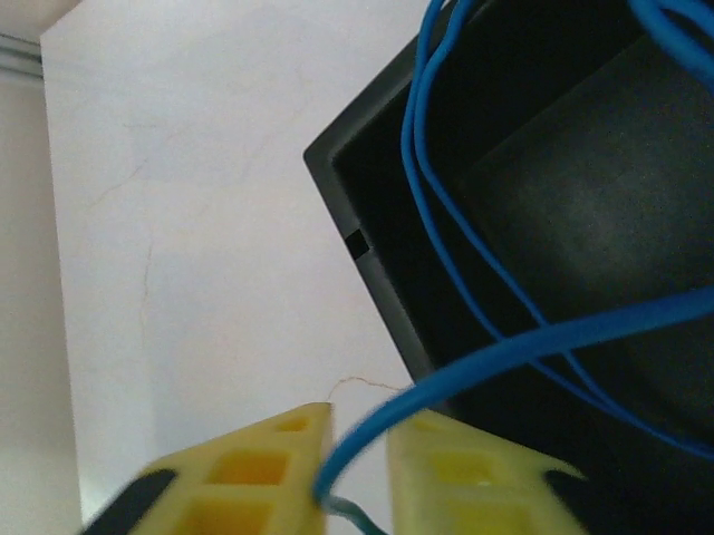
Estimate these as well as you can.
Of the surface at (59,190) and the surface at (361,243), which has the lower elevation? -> The surface at (59,190)
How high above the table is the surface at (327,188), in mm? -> About 80 millimetres
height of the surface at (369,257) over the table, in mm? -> About 79 millimetres
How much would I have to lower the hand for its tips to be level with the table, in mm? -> About 103 millimetres
